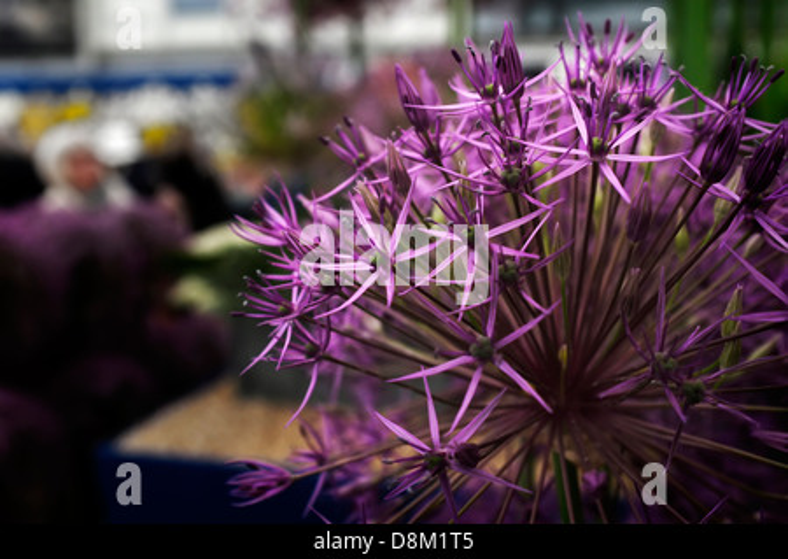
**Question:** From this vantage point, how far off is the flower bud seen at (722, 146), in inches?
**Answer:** 11.0 in

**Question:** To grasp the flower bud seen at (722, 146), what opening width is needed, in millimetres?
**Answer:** 7 mm

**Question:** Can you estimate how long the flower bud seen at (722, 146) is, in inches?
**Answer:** 0.7 in

